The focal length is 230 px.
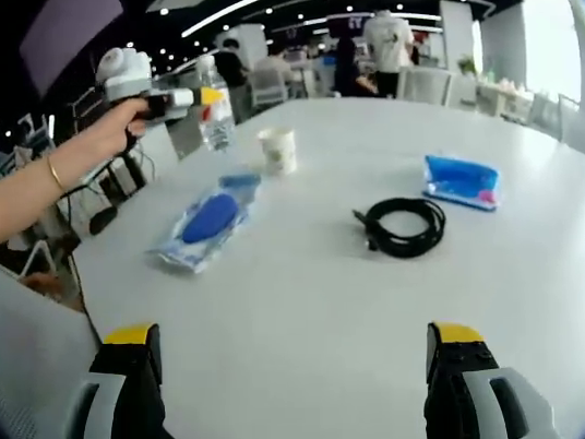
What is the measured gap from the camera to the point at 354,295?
8.25 inches

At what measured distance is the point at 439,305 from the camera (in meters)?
0.18

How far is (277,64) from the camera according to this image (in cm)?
245.8

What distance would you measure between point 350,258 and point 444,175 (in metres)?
0.21

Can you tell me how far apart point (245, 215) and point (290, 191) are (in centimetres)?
9.0

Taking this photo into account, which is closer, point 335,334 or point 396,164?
point 335,334

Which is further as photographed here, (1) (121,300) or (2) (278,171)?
(2) (278,171)

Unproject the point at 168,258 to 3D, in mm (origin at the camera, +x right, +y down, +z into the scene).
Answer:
(-162, 50, 270)

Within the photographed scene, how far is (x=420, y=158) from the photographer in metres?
0.40

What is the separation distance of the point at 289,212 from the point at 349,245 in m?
0.11

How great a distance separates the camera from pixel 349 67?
1931 mm

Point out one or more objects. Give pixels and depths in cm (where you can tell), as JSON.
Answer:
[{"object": "clear water bottle", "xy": [215, 120]}, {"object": "white table", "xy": [298, 329], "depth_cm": 19.3}]

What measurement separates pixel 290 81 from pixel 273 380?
3.33 metres

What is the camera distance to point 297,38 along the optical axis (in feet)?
8.42

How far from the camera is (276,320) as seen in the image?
0.20 m

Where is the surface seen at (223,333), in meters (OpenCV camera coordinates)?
(-0.068, 0.111, 0.199)

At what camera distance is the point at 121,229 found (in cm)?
40.1

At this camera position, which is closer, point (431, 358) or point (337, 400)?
point (431, 358)
